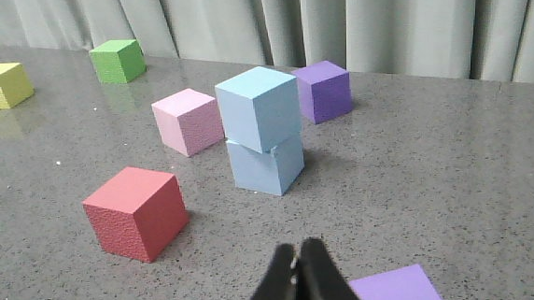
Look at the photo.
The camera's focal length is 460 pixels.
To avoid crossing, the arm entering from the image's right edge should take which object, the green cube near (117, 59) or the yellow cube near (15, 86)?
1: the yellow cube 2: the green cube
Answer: 2: the green cube
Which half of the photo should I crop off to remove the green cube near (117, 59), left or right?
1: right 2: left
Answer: 2: left
